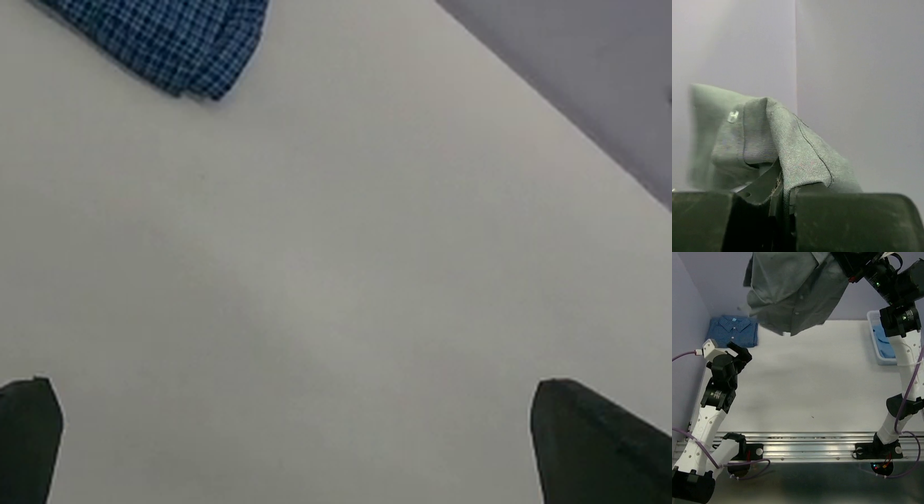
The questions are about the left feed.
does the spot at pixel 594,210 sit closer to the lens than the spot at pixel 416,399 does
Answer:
Nope
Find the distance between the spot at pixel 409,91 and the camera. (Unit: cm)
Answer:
59.1 cm
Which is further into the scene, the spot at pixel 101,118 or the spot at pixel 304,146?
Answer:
The spot at pixel 304,146
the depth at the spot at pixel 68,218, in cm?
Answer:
42.3 cm
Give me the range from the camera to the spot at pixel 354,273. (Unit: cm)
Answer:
50.8 cm
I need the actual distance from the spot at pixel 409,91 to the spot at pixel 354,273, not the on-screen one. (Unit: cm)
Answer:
14.9 cm
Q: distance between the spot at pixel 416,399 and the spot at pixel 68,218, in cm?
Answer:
21.6 cm
